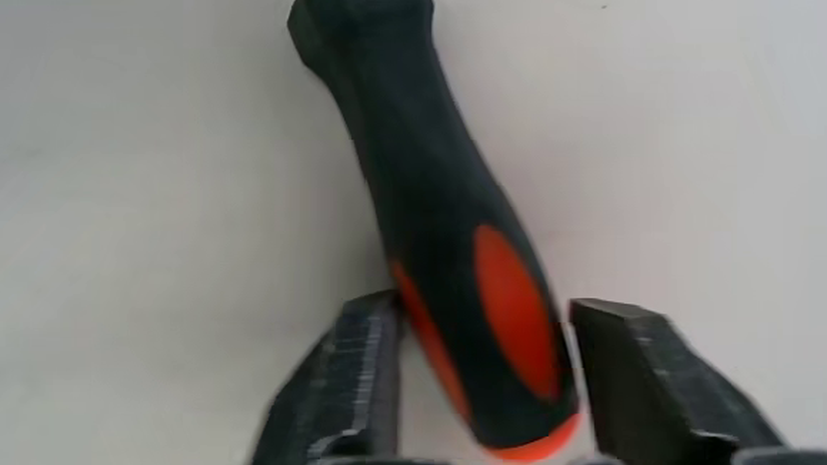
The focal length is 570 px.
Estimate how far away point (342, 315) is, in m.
0.095
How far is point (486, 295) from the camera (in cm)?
9.9
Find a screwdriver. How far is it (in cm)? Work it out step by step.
Pixel: (467, 274)
Endpoints: (381, 231), (497, 184)
Span in pixels = sqrt((497 - 381)**2 + (231 - 184)**2) = 125 px
Real span ~ 2.3 cm
Distance from the camera = focal length * real span / span in pixels = 570 * 2.3 / 125 = 10.5 cm
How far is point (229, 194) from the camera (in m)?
0.100
